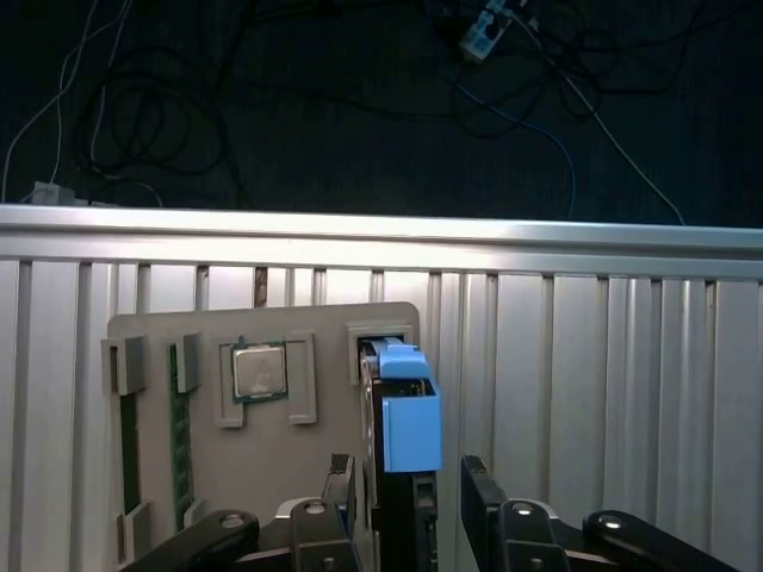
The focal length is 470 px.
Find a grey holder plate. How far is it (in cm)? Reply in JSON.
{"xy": [316, 346], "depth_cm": 31.4}
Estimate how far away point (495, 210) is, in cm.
114.9
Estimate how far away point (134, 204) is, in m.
1.126
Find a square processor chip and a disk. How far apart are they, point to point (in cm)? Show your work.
Square processor chip: pixel (259, 371), depth ≈ 30.5 cm
Disk: pixel (399, 430), depth ≈ 16.5 cm
Gap across the image ≈ 8.6 cm
Depth gap = 30.5 - 16.5 = 14.0 cm
Straight-line distance = √(gap across the image² + depth gap²) = √(8.6² + 14.0²) = 16.4 cm
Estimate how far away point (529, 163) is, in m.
1.154
